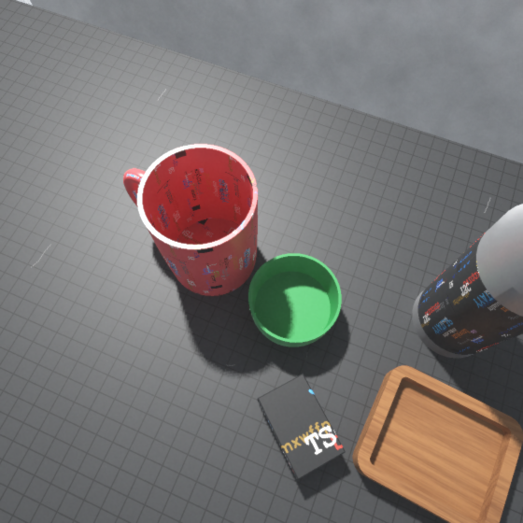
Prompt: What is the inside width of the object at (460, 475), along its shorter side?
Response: ~65 mm

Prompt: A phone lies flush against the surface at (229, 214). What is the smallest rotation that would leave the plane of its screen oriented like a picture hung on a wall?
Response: ~3°

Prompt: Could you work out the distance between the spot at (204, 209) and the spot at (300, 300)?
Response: ~110 mm

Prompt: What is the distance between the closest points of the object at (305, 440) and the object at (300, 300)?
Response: ~21 mm

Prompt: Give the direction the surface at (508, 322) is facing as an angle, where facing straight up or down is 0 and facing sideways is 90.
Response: ~90°

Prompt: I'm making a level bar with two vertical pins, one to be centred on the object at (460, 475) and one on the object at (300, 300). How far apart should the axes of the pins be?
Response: ~143 mm

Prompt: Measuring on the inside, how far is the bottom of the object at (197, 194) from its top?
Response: ~100 mm

